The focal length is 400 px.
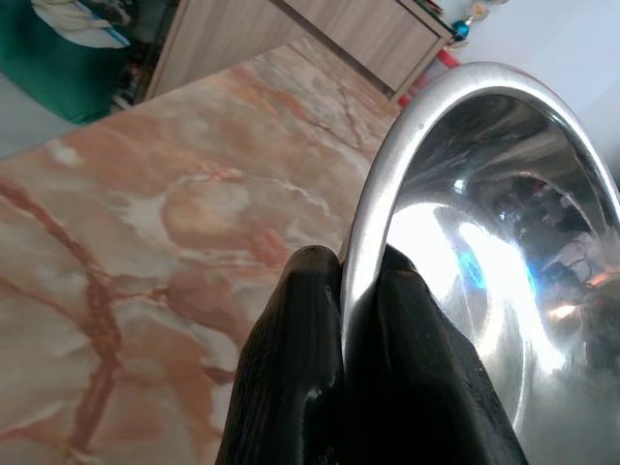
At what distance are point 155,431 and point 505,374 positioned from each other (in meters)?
0.16

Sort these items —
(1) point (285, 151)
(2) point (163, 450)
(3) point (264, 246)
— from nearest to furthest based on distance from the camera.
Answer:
(2) point (163, 450), (3) point (264, 246), (1) point (285, 151)

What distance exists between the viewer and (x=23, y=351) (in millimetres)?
180

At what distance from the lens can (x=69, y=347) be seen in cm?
19.2

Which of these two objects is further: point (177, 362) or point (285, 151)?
point (285, 151)

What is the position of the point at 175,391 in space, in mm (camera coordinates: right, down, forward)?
(-73, 83, 207)

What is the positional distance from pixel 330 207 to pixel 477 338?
277 millimetres

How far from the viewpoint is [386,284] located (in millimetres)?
71

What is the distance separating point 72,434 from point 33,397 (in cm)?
2.3

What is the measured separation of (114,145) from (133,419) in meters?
0.20

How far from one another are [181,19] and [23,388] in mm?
1070

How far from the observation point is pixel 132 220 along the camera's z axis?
26.1 cm

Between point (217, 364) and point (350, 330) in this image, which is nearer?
point (350, 330)

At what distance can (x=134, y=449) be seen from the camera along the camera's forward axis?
0.18m

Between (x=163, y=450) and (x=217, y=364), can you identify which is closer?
(x=163, y=450)

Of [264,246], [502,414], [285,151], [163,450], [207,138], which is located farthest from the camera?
[285,151]

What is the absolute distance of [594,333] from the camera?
16.9cm

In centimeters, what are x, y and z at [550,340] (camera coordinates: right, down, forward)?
(10.6, 4.7, 17.3)

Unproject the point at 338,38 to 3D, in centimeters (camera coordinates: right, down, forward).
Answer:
(6.1, -47.6, 93.7)

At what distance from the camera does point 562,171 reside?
0.15 meters

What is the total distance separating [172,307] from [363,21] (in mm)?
884

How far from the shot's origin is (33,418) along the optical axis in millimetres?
167

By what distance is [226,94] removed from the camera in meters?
0.45
